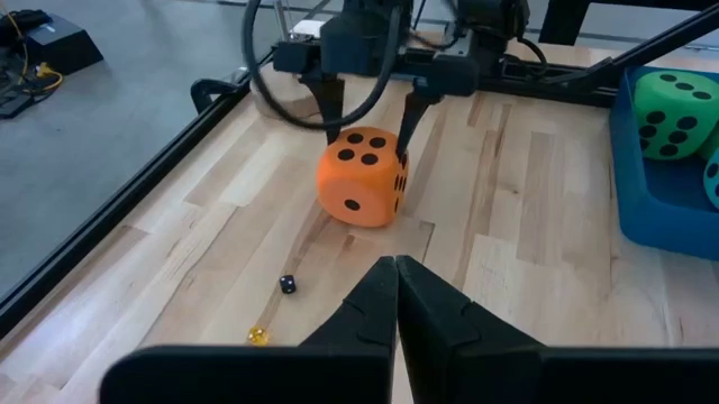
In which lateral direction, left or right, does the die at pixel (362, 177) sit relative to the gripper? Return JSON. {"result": "left"}
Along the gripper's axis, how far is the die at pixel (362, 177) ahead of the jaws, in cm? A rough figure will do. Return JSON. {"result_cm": 24}
